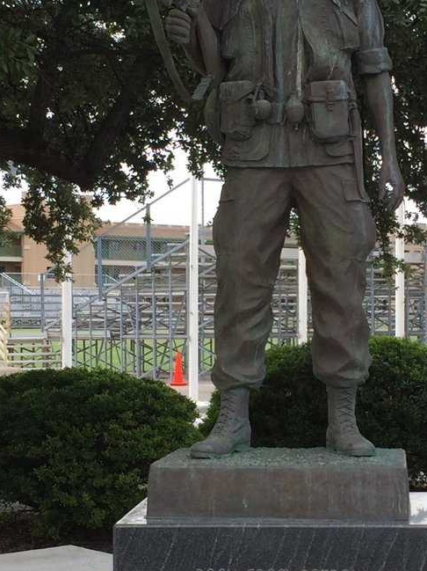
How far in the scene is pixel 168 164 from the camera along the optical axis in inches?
478

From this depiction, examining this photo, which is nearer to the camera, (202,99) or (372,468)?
(372,468)

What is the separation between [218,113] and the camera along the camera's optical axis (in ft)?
15.6

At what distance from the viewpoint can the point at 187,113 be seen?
1034cm

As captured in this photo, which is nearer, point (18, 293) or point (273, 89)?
point (273, 89)

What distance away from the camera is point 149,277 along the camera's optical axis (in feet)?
103

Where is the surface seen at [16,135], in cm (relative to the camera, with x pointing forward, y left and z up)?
(986, 156, 118)

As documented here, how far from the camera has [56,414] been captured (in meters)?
9.50

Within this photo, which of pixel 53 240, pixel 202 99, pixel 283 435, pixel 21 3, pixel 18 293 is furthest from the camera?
pixel 18 293

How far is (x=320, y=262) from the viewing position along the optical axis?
4601mm

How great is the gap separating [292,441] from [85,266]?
55.4m

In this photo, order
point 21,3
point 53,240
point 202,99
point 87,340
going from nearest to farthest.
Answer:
point 202,99 < point 21,3 < point 53,240 < point 87,340

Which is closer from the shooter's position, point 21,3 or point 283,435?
point 21,3

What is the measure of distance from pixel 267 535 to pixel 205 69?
1834 millimetres

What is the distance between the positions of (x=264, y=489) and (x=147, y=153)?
27.3ft

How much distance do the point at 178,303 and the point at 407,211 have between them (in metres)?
20.9

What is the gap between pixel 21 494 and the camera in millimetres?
9364

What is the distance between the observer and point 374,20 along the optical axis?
15.5ft

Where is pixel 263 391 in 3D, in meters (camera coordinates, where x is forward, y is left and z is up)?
(11.32, -0.46, -0.99)

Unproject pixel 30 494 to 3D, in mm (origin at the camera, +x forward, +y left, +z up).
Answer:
(9313, 1393, -1590)

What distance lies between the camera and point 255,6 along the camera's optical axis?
15.3 ft

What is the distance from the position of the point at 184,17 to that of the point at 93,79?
251 inches

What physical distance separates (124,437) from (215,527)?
17.5ft
